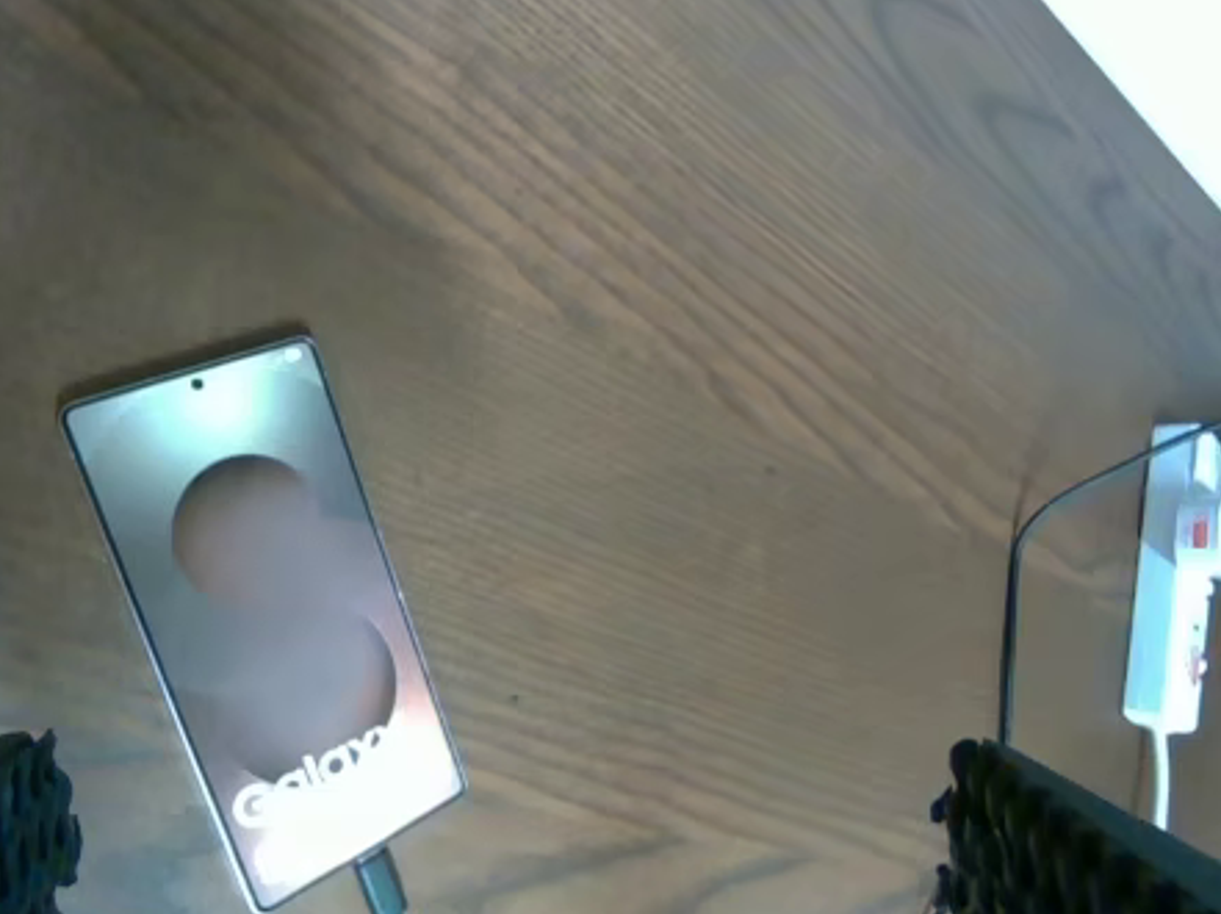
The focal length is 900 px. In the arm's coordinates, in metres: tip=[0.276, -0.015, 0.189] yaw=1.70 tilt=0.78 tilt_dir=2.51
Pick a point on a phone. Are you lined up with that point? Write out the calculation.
Phone: at (214, 458)
Spot straight below the gripper: (133, 631)
Gap right in the image: about 0.020 m
Gap up in the image: about 0.051 m
Image right, in the arm's axes = (cos(yaw), sin(yaw)) = (cos(1.70), sin(1.70)) = (-0.129, 0.992)
Image up, in the arm's axes = (-sin(yaw), cos(yaw)) = (-0.992, -0.129)
Move = gap right * image right + gap up * image up = 0.020 * (-0.129, 0.992) + 0.051 * (-0.992, -0.129) = (-0.053, 0.013) m
New position = tip + move = (0.276, -0.015) + (-0.053, 0.013) = (0.223, -0.002) m
Length of the move = sqrt((-0.053)^2 + 0.013^2) = 0.055 m
Lined up (within 0.02 m)? 0.055 >= 0.02, so no
